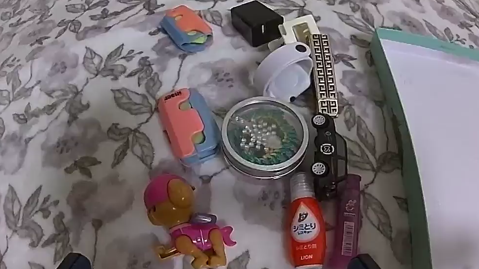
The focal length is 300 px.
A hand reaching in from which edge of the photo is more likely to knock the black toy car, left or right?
right

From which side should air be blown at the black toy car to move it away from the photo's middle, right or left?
left

